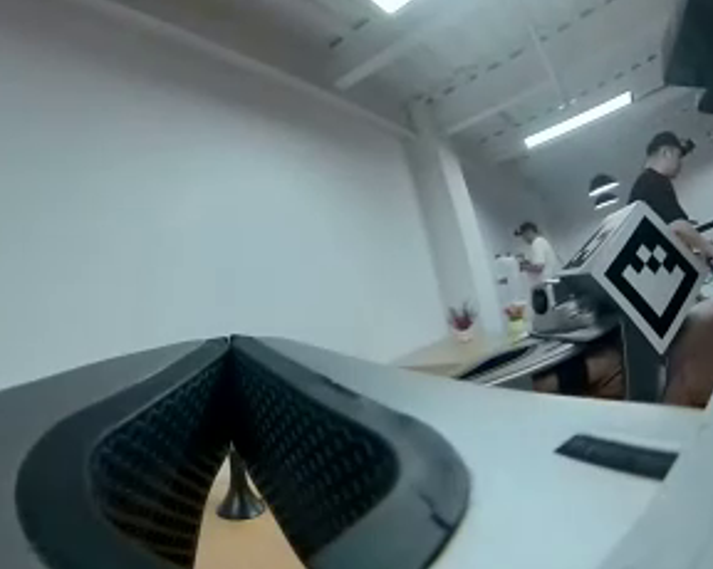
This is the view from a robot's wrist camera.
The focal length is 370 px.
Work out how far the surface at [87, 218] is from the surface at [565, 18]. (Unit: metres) 3.60
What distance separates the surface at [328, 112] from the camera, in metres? 2.34
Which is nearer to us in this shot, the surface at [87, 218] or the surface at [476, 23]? surface at [87, 218]
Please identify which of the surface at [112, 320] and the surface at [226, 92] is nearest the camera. surface at [112, 320]
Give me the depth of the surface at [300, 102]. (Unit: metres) 2.12
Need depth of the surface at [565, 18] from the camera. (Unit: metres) 2.52
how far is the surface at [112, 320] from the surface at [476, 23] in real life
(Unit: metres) 2.91
